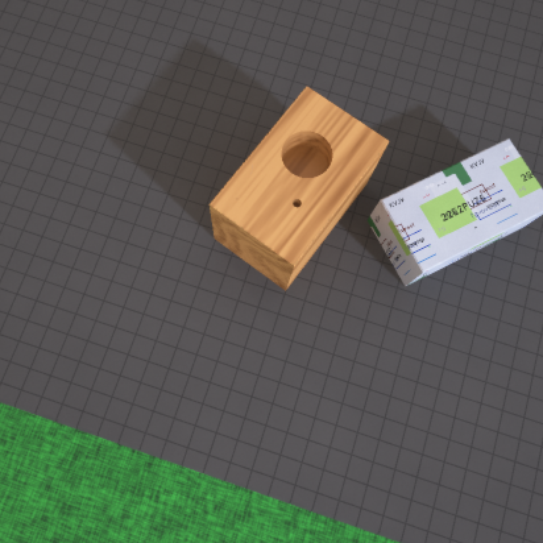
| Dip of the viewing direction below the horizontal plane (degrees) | 76° |
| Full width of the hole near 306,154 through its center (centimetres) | 3 centimeters |
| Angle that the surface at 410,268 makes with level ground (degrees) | 90° |
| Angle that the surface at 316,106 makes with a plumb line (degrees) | 90° |
